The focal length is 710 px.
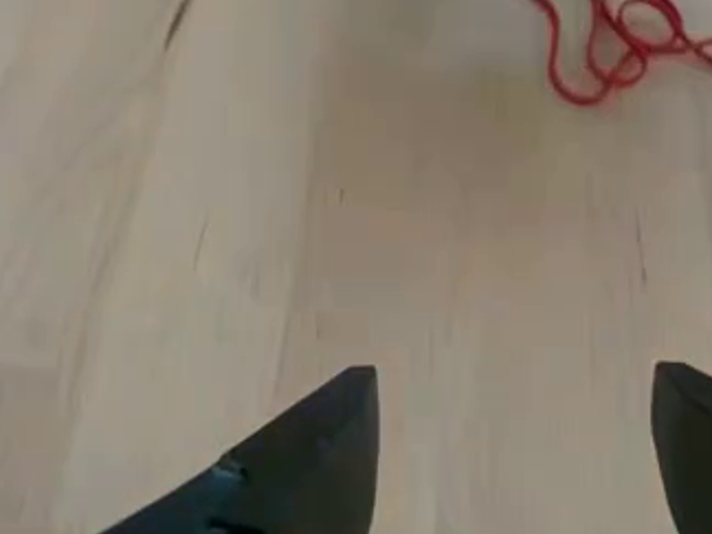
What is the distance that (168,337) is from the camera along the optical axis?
19.9 cm

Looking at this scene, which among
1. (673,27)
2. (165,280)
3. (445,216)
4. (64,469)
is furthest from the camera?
(673,27)

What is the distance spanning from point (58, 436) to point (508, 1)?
21.6 centimetres

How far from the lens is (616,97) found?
0.262 meters

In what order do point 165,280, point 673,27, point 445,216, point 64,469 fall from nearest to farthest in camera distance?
point 64,469, point 165,280, point 445,216, point 673,27

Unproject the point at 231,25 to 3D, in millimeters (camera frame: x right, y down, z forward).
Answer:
(-41, -81, 247)

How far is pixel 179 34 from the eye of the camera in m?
0.242

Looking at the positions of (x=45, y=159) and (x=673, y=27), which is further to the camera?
(x=673, y=27)

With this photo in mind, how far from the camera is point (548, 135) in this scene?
0.249m

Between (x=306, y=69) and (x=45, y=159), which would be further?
(x=306, y=69)

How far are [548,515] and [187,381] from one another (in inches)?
4.12

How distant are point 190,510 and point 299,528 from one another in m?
0.011

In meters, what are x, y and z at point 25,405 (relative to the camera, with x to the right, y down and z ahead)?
(-0.081, 0.034, 0.186)

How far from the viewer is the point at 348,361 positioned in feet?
0.665

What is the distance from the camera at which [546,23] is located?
0.892 feet

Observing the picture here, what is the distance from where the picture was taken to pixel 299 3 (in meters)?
0.256

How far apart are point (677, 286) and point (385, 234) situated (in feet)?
0.330

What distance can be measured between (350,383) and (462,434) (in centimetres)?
11.0

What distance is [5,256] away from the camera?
0.202m

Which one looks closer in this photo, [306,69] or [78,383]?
[78,383]

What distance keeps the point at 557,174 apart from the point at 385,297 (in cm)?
7.9

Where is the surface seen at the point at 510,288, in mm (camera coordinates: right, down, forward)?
(49, 7, 220)

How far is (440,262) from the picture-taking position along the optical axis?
22.1 centimetres
